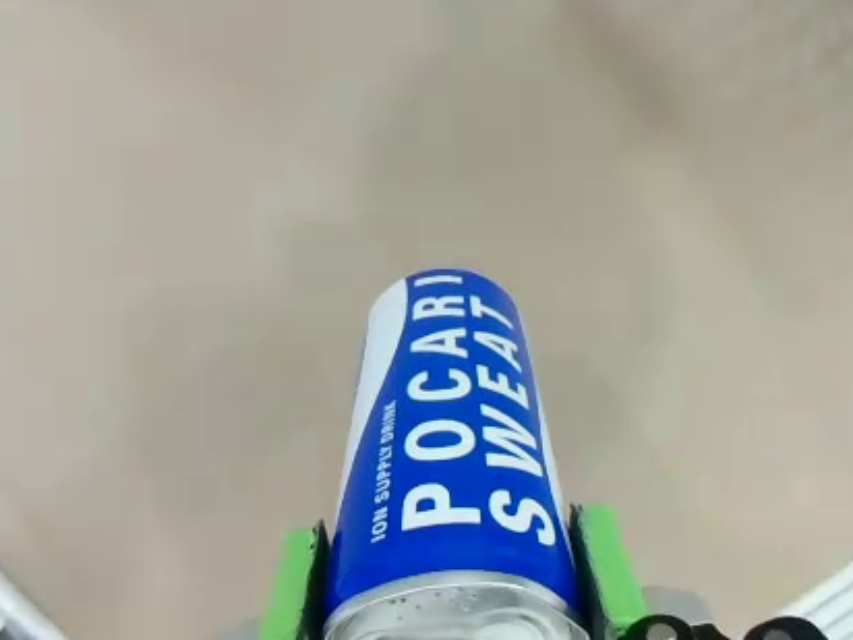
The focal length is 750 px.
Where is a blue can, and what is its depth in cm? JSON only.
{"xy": [452, 595], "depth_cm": 11.4}
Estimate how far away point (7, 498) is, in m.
0.359
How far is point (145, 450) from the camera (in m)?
0.349
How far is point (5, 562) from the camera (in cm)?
37.3
